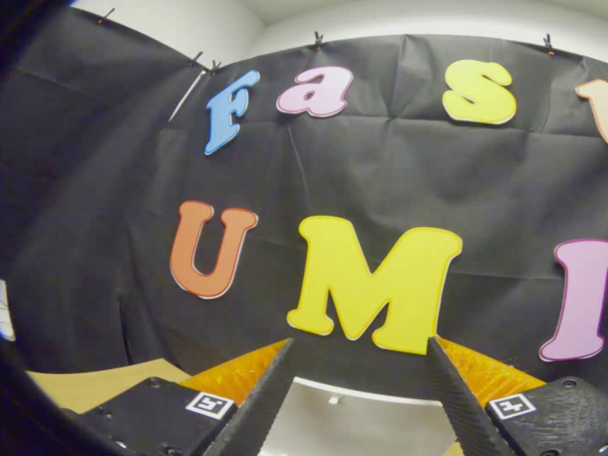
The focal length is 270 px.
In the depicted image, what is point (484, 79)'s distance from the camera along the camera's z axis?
1.539 feet

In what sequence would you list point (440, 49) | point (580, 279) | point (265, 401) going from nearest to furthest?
point (265, 401)
point (580, 279)
point (440, 49)

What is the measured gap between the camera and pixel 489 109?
45.8cm

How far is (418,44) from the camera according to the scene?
0.589 meters

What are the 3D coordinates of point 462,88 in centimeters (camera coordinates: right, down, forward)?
(37.6, -41.2, 49.8)

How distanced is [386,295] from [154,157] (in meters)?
1.055

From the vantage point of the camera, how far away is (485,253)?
16.64 inches

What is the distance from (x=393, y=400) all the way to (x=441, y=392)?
0.492 m

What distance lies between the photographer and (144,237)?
2.937ft

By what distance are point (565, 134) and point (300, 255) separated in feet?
2.372

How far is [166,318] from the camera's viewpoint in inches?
30.76

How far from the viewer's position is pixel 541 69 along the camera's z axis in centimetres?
37.9

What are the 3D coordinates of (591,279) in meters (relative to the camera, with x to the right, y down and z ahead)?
(0.541, 0.123, 0.272)

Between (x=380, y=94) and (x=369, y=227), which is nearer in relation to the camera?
(x=369, y=227)

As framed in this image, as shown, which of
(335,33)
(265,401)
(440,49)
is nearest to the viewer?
(265,401)

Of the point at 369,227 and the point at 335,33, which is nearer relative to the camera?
the point at 369,227

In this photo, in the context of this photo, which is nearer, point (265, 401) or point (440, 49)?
point (265, 401)

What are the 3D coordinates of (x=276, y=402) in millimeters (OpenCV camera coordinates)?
(-20, 97, 105)

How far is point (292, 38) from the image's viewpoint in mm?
1208

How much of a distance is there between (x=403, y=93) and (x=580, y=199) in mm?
527

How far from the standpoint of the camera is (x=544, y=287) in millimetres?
342

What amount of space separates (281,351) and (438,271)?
16.72 inches

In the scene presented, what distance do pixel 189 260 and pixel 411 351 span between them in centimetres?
67.2
